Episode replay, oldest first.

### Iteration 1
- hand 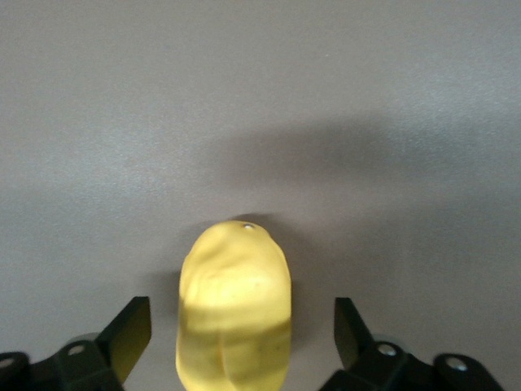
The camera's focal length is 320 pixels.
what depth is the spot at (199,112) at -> 15.9cm.
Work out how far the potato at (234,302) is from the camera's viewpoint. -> 13.0cm.
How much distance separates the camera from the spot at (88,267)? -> 17.2cm.
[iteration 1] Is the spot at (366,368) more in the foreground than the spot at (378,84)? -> Yes.

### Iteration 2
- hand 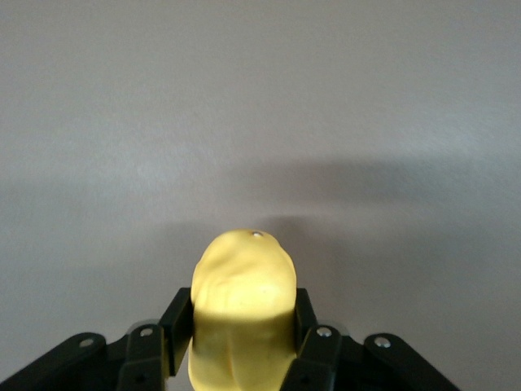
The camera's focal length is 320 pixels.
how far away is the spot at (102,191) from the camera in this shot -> 22.7cm.
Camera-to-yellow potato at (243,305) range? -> 13.6cm.

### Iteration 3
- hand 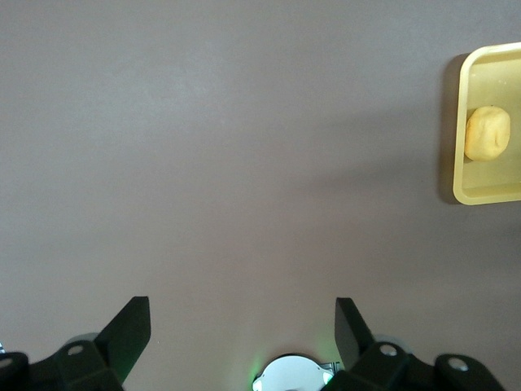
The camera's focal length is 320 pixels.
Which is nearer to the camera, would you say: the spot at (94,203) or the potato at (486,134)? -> The potato at (486,134).

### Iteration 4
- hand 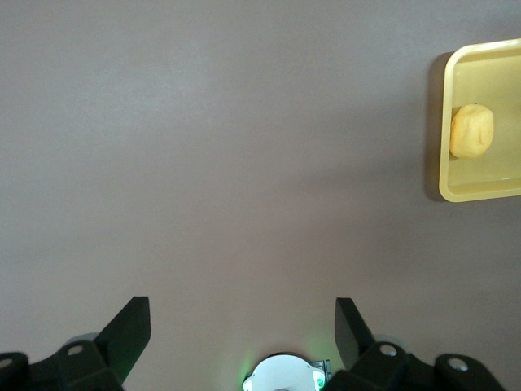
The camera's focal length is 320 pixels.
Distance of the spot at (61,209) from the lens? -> 60.9cm.
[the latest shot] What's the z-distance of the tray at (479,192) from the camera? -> 57.5cm.
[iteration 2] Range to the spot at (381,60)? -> 21.5cm.
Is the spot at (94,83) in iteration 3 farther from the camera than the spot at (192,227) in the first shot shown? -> Yes.
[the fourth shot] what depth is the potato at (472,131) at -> 52.0cm.
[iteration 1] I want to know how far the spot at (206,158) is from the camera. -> 16.2cm.
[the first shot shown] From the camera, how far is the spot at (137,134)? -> 16.2cm.
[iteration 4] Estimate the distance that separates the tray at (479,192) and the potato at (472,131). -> 12.5cm.
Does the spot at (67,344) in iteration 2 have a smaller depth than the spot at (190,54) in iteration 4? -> Yes.
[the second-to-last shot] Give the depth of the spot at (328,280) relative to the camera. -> 64.8cm.
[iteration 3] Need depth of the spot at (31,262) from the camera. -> 66.6cm.
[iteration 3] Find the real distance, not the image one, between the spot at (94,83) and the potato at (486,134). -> 67.6cm.
